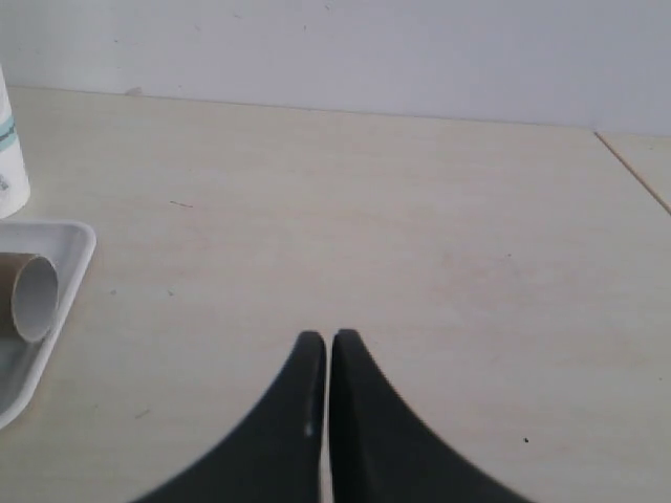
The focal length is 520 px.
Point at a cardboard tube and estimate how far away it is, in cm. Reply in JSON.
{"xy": [28, 278], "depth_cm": 30.0}
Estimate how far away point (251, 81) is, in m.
0.659
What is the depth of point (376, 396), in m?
0.087
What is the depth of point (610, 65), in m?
0.635
